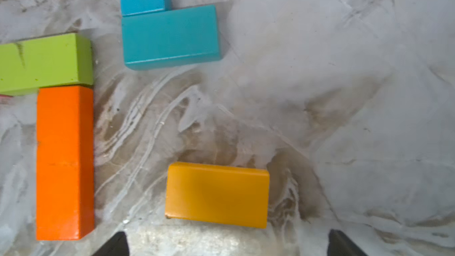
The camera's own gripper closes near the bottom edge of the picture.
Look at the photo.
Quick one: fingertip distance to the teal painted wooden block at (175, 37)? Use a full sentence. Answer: From the fingertips, the distance to the teal painted wooden block at (175, 37) comes to 4.3 inches.
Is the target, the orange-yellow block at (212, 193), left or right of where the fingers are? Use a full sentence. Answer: The lateral correction needed for the orange-yellow block at (212, 193) is to the left.
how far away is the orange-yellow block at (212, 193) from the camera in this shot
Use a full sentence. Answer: Measured from the camera, the orange-yellow block at (212, 193) is 5.1 inches away.
